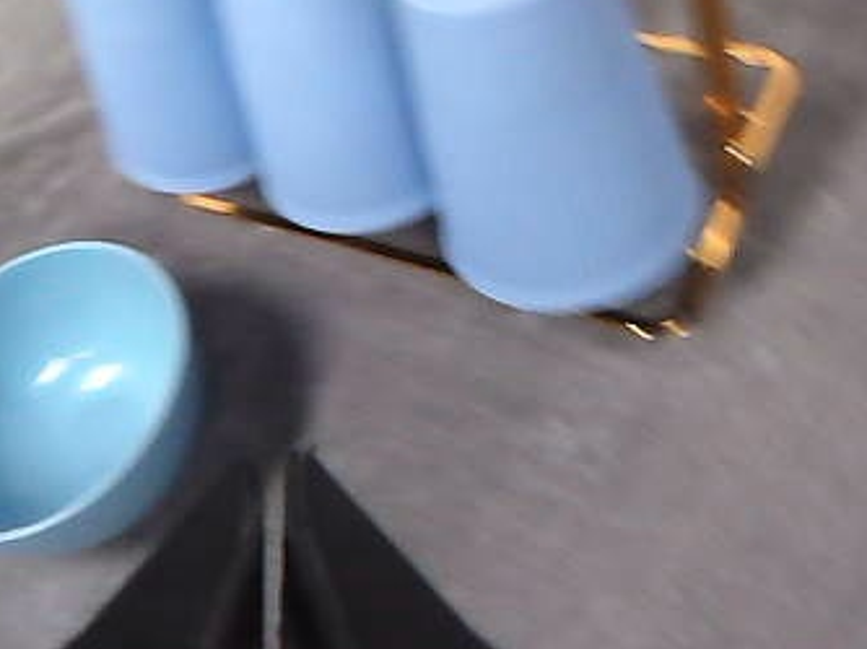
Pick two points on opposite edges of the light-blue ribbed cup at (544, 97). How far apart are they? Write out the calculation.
Real span ≈ 6.7 cm
Endpoints: (419, 123), (656, 75)
Apparent span = √((656 − 419)² + (123 − 75)²) = 242 px
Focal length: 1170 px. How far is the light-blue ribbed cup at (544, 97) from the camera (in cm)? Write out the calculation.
Distance from the camera = focal length × real span / apparent span = 1170 × 6.7 / 242 = 32.4 cm
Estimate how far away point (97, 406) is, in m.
0.45
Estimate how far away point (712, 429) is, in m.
0.36
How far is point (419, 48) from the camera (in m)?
0.33
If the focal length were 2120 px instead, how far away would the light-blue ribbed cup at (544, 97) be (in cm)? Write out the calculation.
Distance from the camera = focal length × real span / apparent span = 2120 × 6.7 / 242 = 58.7 cm
